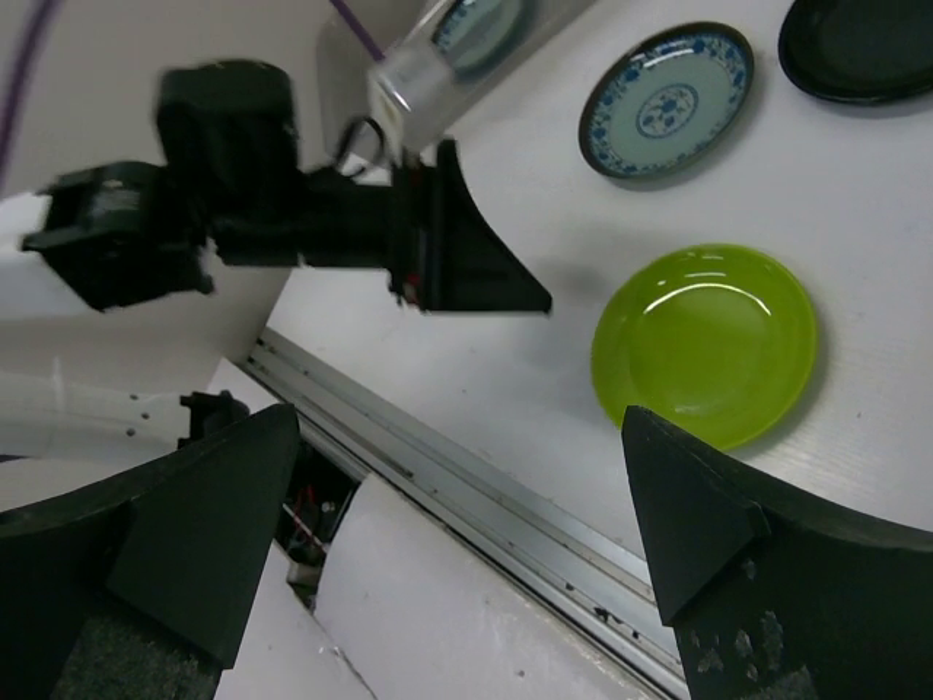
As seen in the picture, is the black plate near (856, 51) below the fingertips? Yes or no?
no
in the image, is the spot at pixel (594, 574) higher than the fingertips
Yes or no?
no
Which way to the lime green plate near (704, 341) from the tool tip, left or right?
right
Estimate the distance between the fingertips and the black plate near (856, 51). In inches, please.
roughly 17 in
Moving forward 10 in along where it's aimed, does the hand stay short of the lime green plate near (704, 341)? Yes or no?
no
